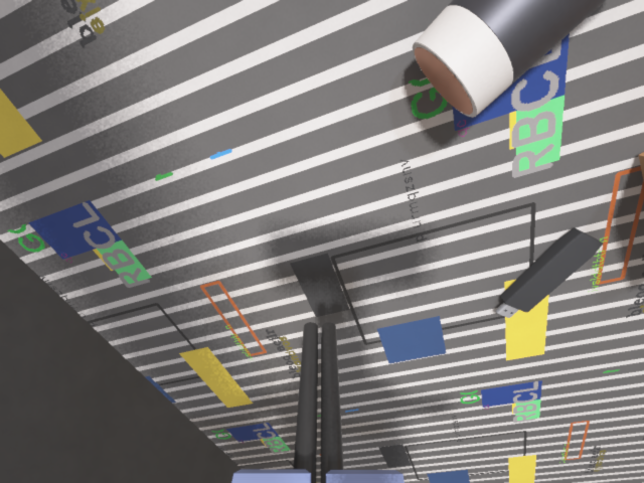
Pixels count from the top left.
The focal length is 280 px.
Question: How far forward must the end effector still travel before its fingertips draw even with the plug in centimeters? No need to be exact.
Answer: 3 cm

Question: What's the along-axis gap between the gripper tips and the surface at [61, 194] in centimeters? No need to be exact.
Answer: 4 cm

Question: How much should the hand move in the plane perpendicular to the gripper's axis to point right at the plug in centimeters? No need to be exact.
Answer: 10 cm to the right / 1 cm up

